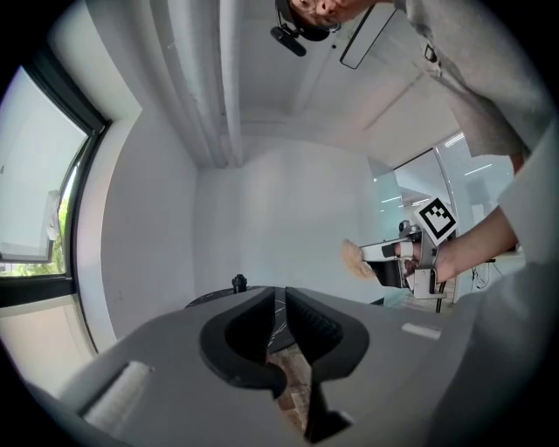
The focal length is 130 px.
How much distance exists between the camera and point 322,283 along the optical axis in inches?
53.40

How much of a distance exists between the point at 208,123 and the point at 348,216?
1.743m

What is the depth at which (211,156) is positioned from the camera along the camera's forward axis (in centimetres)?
121.0

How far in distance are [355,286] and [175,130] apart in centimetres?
242.9

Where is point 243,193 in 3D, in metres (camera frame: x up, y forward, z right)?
(0.316, 1.365, -0.385)

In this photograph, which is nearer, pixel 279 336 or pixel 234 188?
pixel 279 336

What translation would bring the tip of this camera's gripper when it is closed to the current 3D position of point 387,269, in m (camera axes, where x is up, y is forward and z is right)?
(-0.025, 0.067, 0.172)

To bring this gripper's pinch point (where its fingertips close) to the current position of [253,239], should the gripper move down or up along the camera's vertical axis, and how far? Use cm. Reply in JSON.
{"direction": "down", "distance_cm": 11.8}

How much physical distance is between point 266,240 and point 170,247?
2.824 feet

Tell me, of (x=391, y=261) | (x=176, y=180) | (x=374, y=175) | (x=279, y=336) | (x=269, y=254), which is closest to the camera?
(x=391, y=261)

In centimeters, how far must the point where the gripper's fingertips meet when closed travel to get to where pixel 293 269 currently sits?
130.1

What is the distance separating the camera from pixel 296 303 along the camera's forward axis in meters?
0.083

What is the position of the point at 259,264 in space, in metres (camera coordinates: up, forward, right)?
(-0.426, 1.283, -0.195)

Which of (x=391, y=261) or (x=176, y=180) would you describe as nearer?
(x=391, y=261)

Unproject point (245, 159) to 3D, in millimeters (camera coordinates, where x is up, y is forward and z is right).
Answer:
(740, 1423, -388)

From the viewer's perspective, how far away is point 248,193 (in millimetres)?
1373

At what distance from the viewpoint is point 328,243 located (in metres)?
1.430

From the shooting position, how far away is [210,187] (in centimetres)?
131.0

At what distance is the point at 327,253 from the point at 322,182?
2.768ft

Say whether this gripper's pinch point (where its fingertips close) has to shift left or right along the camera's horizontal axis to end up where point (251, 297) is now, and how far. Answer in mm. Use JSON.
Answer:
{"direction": "left", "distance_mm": 26}

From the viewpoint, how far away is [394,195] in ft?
5.872

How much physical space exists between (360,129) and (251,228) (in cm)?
201.9

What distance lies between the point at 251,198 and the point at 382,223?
5.947ft

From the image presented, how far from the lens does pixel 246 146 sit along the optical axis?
1.445 metres

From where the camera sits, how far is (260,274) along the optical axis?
1271 mm

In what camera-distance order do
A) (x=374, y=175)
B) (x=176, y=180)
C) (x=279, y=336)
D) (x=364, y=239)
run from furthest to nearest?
(x=374, y=175) → (x=364, y=239) → (x=176, y=180) → (x=279, y=336)
